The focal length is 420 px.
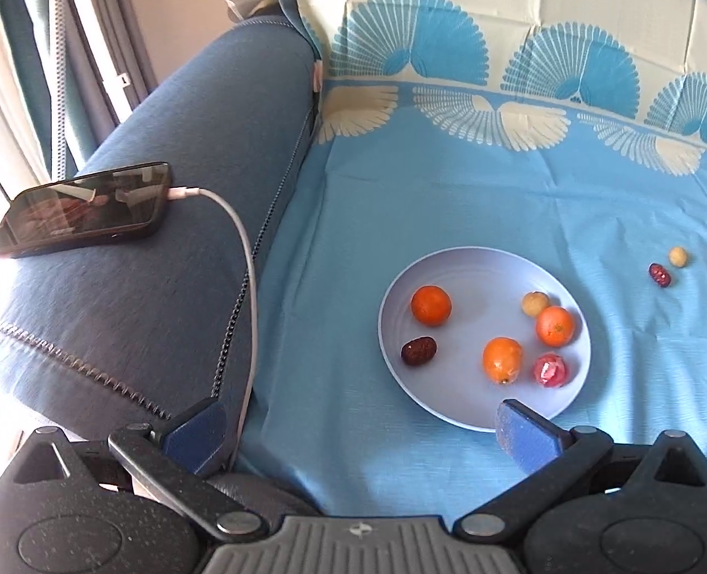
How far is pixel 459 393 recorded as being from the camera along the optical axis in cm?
33.0

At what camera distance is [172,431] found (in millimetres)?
99

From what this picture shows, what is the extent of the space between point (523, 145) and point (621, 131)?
0.227m

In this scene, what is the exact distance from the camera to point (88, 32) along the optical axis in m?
0.522

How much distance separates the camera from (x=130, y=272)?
249 mm

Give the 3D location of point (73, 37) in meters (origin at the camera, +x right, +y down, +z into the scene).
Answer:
(-0.516, -0.464, 0.529)

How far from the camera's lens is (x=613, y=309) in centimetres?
37.2

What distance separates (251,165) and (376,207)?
15.7 cm

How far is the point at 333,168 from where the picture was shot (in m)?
0.531

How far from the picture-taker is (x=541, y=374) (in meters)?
0.320

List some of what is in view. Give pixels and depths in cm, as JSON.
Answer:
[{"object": "armrest", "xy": [153, 264], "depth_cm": 26.1}, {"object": "phone", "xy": [83, 209], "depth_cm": 26.1}]

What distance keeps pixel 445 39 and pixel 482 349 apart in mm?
505

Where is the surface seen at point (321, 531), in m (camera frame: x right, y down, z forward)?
(-0.005, 0.038, 0.057)

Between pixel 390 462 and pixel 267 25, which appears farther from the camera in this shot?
pixel 267 25

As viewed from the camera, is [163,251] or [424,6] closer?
[163,251]

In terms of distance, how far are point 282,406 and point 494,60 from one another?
61.1cm

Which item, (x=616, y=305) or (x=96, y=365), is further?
(x=616, y=305)

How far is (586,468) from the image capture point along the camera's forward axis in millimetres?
72
